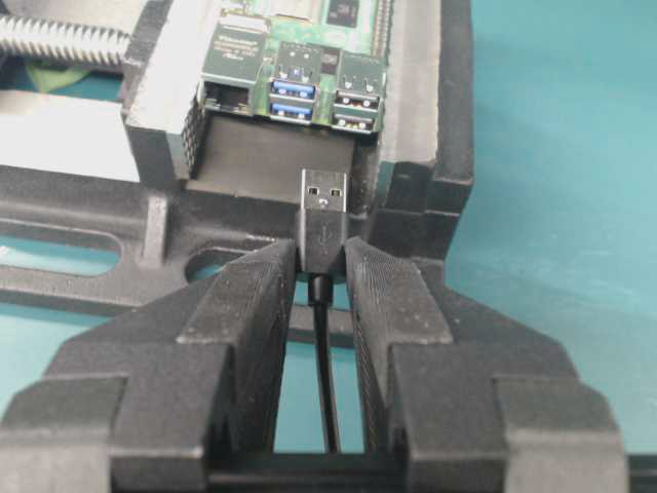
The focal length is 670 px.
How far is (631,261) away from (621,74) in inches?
4.39

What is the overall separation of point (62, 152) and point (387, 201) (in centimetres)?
10.5

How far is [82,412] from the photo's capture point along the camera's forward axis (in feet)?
0.234

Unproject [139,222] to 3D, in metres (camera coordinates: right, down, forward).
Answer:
(-0.062, -0.011, 0.223)

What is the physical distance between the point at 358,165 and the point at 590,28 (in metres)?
0.182

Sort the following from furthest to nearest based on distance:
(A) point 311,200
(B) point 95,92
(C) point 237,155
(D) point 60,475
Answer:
(B) point 95,92, (C) point 237,155, (A) point 311,200, (D) point 60,475

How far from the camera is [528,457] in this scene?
0.067 metres

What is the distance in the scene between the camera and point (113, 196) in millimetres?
216

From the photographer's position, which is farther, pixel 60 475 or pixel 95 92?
pixel 95 92

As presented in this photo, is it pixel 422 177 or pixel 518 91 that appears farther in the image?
pixel 518 91

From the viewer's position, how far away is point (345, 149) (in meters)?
0.223

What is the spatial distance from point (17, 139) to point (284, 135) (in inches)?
3.37

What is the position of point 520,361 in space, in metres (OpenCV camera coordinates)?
(0.025, 0.013, 0.083)

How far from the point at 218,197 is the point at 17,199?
0.069 meters

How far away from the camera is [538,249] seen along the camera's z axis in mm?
247

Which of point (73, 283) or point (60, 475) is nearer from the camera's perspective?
point (60, 475)

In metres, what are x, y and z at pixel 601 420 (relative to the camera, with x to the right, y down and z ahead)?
(0.029, 0.017, 0.070)

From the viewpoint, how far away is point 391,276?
0.396 feet

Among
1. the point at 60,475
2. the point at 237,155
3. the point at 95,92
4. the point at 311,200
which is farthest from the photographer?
the point at 95,92

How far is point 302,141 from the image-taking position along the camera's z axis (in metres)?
0.224

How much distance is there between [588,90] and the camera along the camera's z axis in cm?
30.4

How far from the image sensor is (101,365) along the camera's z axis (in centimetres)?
8.1

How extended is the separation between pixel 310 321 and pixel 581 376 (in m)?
0.091
